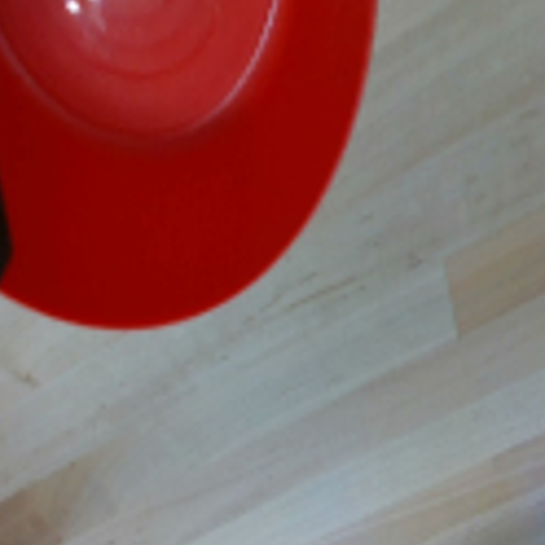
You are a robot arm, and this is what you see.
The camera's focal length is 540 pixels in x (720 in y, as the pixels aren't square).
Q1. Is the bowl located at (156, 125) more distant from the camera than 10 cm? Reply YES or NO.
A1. YES

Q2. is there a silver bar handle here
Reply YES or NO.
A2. NO

